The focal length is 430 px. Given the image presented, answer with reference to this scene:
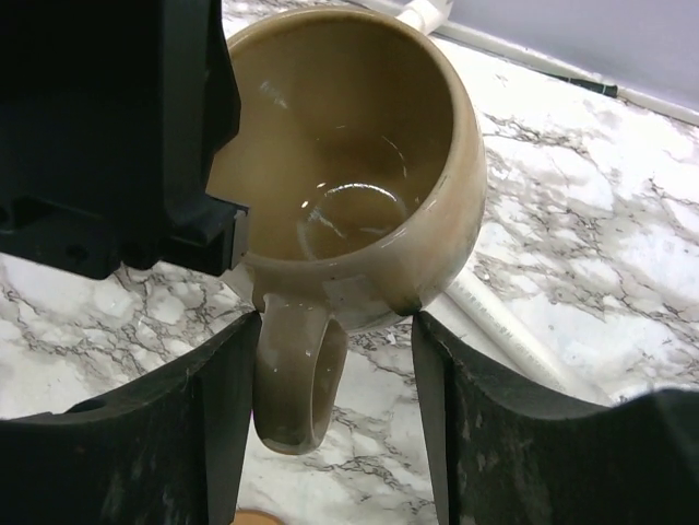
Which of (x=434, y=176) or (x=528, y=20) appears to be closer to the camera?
(x=434, y=176)

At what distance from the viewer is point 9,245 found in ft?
0.212

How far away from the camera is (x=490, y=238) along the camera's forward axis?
364 mm

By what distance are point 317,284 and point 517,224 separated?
0.995 feet

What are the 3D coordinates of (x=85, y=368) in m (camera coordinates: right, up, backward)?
(-0.195, -0.075, -0.310)

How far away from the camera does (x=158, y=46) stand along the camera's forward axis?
0.045 meters

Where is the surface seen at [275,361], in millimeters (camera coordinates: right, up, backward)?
(-20, -25, -114)

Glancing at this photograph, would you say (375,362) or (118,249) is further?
(375,362)

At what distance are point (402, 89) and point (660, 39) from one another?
392 millimetres

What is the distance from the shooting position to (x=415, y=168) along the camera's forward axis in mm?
168

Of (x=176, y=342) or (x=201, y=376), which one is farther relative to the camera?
(x=176, y=342)

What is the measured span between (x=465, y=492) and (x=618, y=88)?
480 mm

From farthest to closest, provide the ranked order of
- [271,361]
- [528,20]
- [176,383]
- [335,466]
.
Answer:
[528,20]
[335,466]
[271,361]
[176,383]

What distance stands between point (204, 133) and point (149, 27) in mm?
81

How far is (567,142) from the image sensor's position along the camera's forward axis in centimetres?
40.2

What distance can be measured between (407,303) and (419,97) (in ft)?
0.224

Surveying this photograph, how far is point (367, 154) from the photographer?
175mm

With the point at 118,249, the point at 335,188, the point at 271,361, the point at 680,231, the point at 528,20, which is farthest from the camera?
the point at 528,20

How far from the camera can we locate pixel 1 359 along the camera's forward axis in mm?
307

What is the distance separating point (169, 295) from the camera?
1.084ft

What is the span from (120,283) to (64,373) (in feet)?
0.243

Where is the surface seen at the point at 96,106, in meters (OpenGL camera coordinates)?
(-0.030, 0.018, -0.049)

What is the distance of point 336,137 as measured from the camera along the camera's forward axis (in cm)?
17.2
